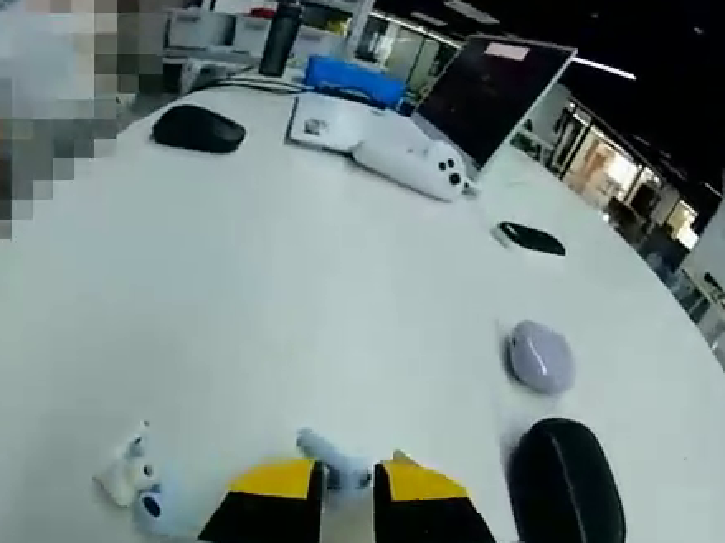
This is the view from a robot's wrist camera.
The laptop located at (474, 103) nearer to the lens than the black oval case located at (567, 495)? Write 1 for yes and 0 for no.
0
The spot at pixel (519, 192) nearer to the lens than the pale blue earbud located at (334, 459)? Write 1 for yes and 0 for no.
0
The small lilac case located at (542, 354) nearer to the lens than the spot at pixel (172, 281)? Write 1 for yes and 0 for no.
0
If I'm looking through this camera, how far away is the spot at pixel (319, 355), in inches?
I'd estimate 6.4 in.
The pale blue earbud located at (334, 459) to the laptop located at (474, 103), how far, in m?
About 0.532 m, straight-line.
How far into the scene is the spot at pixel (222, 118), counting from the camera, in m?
About 0.309 m from the camera.
